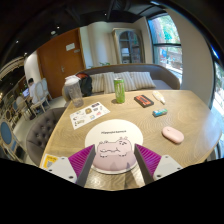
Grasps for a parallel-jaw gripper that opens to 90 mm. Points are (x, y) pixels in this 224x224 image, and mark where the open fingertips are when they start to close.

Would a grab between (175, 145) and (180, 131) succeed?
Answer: Yes

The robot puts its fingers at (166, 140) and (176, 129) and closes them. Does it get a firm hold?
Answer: Yes

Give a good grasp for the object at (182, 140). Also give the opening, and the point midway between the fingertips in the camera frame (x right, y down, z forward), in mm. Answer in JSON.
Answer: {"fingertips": [[165, 140], [172, 127]], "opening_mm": 85, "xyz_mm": [237, 89, 298]}

